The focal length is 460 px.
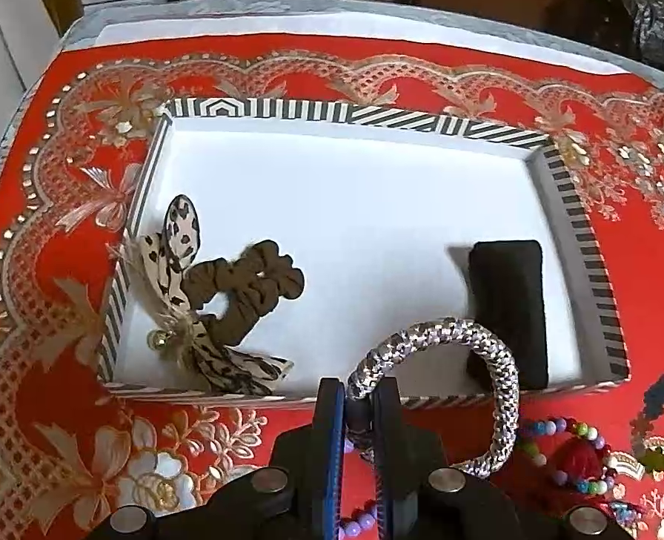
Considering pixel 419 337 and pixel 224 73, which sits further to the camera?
pixel 224 73

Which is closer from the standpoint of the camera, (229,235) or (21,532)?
(21,532)

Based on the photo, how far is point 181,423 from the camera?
0.810 ft

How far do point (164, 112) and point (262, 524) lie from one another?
32.0 centimetres

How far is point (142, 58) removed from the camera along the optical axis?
16.20 inches

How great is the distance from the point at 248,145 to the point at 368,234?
0.402 ft

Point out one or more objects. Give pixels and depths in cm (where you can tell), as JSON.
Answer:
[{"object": "silver rope bracelet", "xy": [455, 369]}, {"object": "striped tray", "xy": [582, 236], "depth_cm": 31.9}]

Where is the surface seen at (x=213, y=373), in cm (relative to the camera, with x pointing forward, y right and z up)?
(24.5, -6.7, -5.8)

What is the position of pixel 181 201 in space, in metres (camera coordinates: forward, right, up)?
(0.254, -0.088, 0.040)

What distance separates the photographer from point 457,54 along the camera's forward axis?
0.48m

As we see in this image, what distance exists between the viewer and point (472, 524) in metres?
0.06

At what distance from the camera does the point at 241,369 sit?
0.24 m

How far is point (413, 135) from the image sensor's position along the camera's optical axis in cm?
36.7

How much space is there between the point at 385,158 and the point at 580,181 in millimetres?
201

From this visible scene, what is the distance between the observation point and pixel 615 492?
0.24 m

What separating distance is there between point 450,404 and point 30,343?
0.903 feet

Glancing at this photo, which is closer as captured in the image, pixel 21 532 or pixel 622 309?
pixel 21 532

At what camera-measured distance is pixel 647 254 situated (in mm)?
359
